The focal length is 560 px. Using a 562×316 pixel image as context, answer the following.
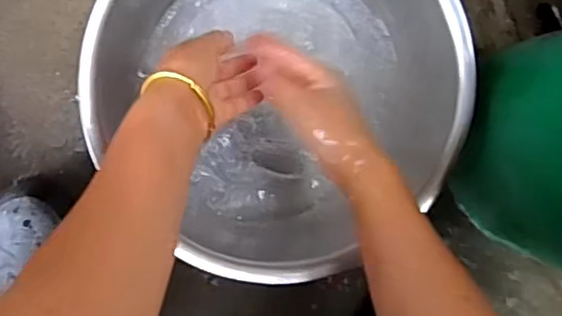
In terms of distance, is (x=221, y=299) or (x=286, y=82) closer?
(x=286, y=82)

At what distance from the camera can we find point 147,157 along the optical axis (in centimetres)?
36.5

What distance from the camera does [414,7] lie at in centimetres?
57.9

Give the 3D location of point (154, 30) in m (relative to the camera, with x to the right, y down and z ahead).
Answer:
(-0.138, -0.139, 0.590)

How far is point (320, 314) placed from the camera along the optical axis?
68.2 centimetres

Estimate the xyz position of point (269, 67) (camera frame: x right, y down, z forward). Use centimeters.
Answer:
(-1.0, -8.1, 48.5)

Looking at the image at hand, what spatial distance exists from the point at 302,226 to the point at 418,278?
0.239 metres

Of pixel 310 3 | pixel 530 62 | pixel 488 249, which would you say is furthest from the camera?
pixel 488 249

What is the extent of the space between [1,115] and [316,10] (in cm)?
36.9

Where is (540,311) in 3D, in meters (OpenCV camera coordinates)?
(0.323, 0.188, 0.727)

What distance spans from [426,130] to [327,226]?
153 mm

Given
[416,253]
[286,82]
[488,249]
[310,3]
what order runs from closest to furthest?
[416,253], [286,82], [310,3], [488,249]

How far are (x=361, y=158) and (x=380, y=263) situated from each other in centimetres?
8.1

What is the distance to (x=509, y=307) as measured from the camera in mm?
719

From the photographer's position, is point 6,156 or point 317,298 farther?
point 317,298

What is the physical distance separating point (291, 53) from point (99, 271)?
0.269m

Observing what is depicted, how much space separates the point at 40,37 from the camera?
593 mm

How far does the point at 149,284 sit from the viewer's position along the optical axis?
1.110ft

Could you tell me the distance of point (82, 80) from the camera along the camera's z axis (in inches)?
19.94

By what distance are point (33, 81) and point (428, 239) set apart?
1.450ft

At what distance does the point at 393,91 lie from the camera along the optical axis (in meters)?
0.616

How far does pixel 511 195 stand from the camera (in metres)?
0.551

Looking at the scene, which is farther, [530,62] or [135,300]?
[530,62]
